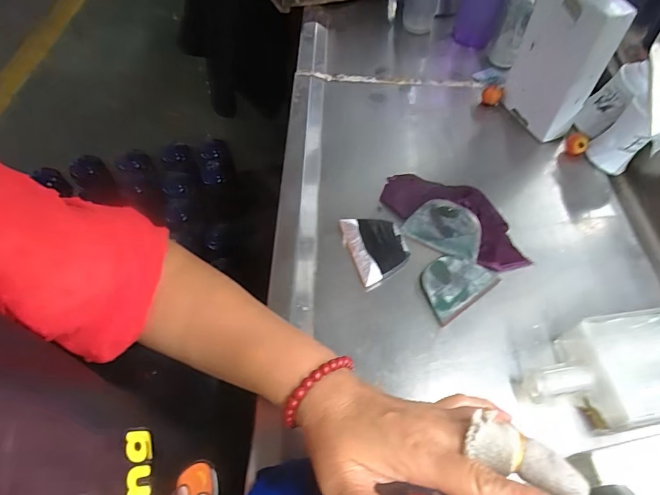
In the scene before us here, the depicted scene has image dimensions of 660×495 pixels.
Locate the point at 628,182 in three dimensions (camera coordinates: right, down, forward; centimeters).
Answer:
(39.0, -8.5, 49.3)

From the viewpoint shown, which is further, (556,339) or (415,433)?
(556,339)

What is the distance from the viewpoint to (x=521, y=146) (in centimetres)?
54.2

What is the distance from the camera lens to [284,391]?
0.277 m

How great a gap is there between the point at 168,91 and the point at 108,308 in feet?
4.795

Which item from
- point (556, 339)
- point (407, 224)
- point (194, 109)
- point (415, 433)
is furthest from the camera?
point (194, 109)

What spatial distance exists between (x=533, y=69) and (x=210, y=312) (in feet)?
1.635

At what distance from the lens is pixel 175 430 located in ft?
0.984

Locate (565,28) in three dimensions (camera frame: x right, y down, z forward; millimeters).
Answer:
(275, -256, 448)

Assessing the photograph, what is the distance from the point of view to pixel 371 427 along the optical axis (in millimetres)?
237

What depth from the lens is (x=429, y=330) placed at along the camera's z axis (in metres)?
0.386

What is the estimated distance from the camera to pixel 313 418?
25.3 centimetres

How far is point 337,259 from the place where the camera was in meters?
0.441

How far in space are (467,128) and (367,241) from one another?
267mm

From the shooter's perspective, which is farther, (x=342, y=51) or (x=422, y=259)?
(x=342, y=51)

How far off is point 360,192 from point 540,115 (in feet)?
0.997

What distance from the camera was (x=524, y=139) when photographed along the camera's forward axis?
54.6cm

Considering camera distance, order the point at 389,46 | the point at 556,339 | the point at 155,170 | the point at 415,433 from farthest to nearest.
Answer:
the point at 155,170 > the point at 389,46 > the point at 556,339 > the point at 415,433

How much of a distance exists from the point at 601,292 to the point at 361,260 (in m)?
0.264

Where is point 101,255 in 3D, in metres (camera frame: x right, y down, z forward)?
(-0.149, 0.005, 0.284)

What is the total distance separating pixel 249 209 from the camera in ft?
3.964

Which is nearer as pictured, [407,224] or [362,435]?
[362,435]

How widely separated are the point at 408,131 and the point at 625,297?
344 millimetres
